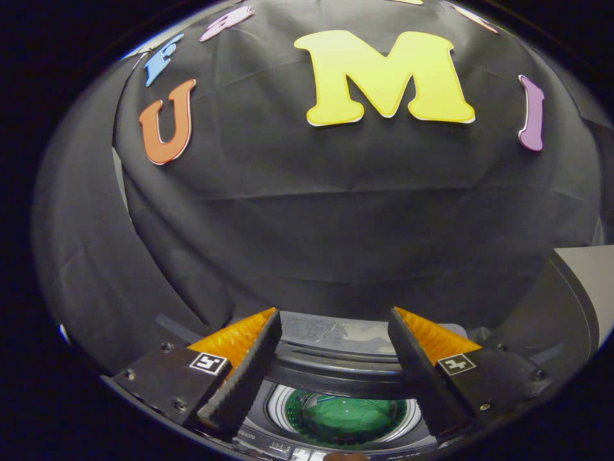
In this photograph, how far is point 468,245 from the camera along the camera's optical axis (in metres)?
0.322

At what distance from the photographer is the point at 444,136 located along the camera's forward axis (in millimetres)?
239

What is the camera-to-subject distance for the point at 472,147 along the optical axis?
23.0 centimetres

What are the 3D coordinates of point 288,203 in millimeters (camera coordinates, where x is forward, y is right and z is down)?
(387, -37, -57)

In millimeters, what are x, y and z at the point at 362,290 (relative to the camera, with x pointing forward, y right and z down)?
(450, 127, 161)

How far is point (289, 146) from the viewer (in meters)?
0.326

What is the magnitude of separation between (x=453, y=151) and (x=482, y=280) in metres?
0.364

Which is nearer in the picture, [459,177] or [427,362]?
[427,362]

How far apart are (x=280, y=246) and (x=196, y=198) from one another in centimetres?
25.6

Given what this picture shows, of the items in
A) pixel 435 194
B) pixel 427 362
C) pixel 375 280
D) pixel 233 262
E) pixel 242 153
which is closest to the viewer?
pixel 427 362

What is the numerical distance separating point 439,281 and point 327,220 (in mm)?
302

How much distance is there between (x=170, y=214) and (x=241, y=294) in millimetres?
356

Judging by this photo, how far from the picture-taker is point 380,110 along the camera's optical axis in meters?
0.246

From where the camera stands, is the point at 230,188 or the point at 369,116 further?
the point at 230,188

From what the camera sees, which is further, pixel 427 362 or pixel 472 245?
pixel 472 245

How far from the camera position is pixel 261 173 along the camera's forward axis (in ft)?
1.210

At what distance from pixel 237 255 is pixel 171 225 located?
26.6 cm

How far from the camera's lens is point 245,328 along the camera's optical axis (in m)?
0.116

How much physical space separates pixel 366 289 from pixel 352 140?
1.195 ft

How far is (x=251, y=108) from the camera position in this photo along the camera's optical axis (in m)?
0.301

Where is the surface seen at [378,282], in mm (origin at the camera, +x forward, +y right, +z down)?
(427, 156, 133)

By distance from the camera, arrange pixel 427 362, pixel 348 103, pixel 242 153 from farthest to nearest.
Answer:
pixel 242 153 → pixel 348 103 → pixel 427 362

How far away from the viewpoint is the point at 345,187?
33.9 centimetres
